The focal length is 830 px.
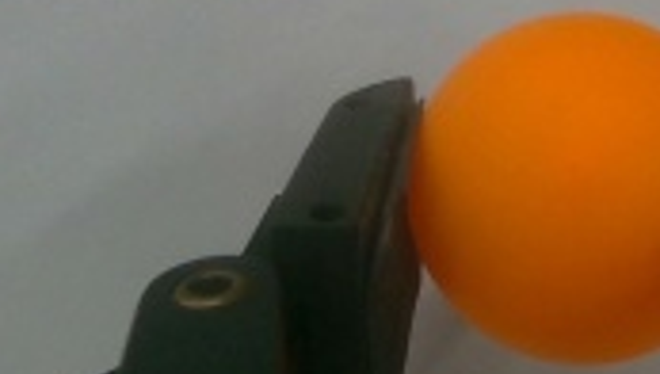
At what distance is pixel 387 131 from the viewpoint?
88mm

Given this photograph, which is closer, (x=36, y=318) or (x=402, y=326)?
(x=402, y=326)

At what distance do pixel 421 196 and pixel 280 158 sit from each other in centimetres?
6.4

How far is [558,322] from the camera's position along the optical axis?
75 mm

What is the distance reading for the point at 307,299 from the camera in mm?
74

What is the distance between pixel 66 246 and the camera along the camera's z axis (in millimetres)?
140

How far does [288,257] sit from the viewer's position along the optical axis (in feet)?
0.24

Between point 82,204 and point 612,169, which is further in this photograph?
point 82,204

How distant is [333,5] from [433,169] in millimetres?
84

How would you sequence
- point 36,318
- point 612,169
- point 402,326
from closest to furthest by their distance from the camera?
1. point 612,169
2. point 402,326
3. point 36,318

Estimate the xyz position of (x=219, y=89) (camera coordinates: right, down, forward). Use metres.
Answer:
(-0.019, -0.017, 0.151)

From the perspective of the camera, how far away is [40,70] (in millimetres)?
151

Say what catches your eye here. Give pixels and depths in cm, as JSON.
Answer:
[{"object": "orange ball", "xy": [577, 188], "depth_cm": 6.7}]

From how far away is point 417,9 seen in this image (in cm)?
15.8

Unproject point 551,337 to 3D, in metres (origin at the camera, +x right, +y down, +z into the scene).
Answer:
(0.021, 0.014, 0.078)

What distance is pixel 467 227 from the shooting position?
0.253 ft

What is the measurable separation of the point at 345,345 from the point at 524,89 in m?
0.03

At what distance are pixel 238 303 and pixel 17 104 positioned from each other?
9.4cm
